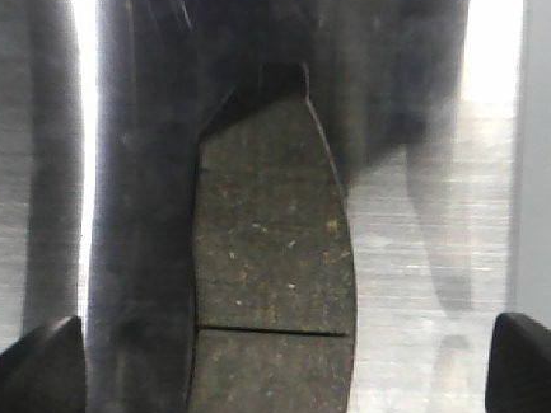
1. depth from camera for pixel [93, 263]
About 13.8 centimetres from the camera.
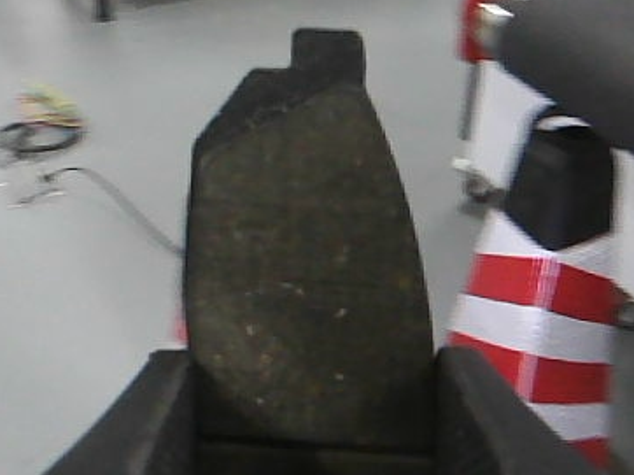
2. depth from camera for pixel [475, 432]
About 10.0 centimetres from the camera.
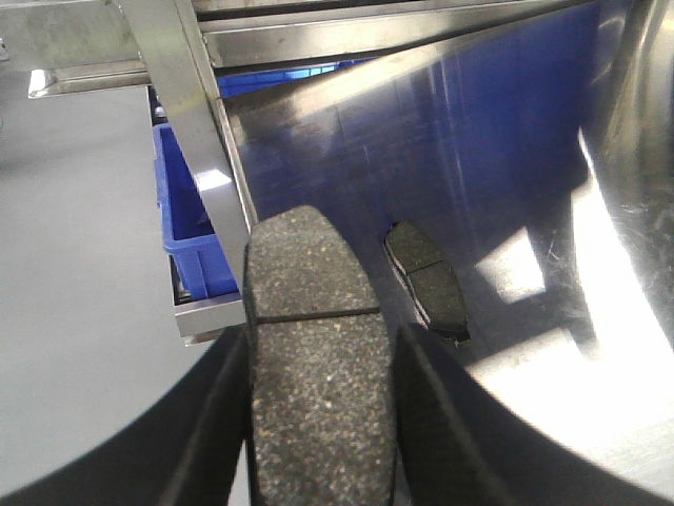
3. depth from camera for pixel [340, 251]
About 13.4 centimetres from the camera.
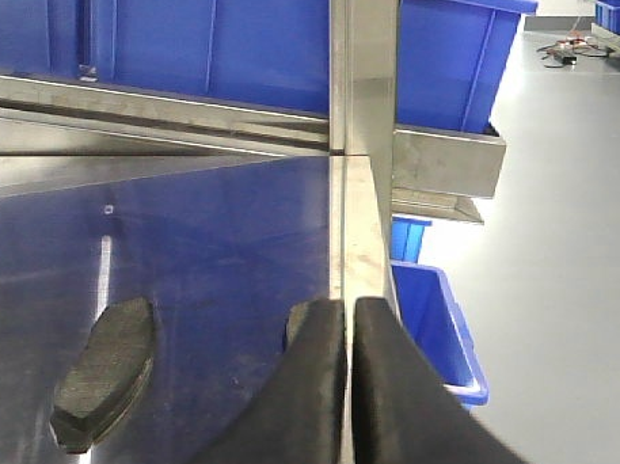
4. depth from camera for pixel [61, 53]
About 73.0 centimetres from the camera.
